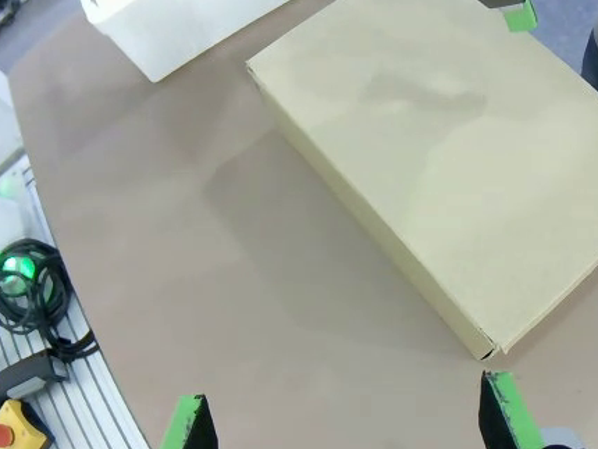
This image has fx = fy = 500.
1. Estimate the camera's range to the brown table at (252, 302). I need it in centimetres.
50.8 cm.
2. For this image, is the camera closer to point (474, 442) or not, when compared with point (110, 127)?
Yes.
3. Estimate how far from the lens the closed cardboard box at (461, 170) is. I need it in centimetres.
37.3 cm.
